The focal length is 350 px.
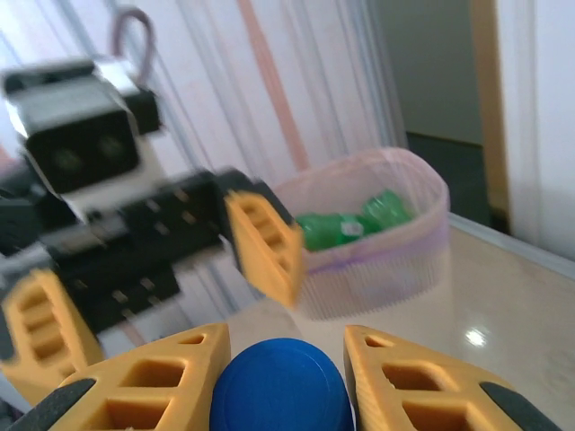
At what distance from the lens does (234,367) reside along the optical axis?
0.077m

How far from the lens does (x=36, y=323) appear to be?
14.0 centimetres

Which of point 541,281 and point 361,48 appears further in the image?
point 361,48

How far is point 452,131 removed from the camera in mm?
2796

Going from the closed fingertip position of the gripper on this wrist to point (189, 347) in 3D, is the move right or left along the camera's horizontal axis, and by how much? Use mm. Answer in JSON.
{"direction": "left", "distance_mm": 22}

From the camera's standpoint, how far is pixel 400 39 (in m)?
2.797

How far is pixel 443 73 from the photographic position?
2.579 m

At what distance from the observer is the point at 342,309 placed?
1.360 feet

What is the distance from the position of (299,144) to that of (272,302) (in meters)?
0.368

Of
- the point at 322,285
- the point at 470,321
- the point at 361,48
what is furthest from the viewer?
the point at 361,48

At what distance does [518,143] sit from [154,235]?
0.723 metres

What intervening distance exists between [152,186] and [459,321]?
57.4 centimetres

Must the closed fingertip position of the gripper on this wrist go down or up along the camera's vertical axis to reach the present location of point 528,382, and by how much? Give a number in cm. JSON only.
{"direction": "down", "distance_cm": 19.6}

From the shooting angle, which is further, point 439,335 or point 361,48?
point 361,48

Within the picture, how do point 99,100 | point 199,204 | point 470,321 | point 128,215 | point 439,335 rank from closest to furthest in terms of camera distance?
point 99,100, point 128,215, point 199,204, point 439,335, point 470,321

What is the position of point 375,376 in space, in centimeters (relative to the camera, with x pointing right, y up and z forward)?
(1.7, -3.0, 6.5)

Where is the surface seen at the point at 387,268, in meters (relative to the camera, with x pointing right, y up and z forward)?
(0.111, -0.061, 0.384)

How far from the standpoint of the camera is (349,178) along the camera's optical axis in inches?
23.22

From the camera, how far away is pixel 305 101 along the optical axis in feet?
2.587

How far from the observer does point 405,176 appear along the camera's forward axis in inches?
20.04

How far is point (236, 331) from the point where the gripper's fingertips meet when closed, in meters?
0.719

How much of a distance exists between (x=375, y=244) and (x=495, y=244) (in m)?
0.489

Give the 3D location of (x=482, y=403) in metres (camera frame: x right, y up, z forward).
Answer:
(0.032, -0.031, 0.056)

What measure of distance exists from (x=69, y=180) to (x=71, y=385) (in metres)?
0.119

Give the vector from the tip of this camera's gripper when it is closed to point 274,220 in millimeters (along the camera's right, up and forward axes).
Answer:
(-6, 30, 91)

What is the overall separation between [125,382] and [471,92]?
9.330ft

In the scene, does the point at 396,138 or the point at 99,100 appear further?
the point at 396,138
